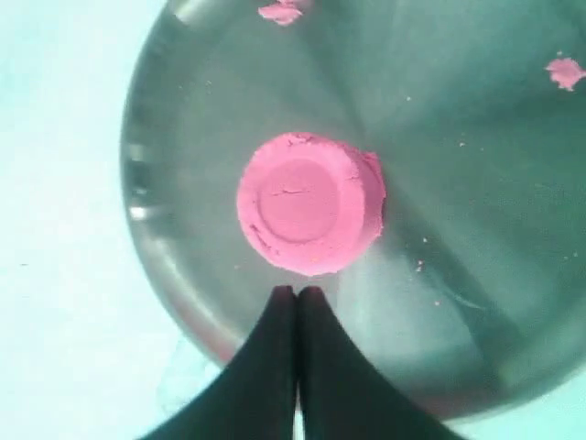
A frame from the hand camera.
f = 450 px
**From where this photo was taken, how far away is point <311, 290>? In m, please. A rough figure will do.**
0.11 m

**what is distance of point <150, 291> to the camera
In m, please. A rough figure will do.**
0.25 m

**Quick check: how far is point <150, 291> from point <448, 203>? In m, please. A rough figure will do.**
0.16 m

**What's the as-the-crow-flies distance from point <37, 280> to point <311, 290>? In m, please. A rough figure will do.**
0.23 m

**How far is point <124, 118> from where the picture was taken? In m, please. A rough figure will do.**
0.25 m

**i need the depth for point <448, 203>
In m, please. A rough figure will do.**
0.20 m

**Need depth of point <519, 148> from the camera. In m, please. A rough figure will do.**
0.19 m

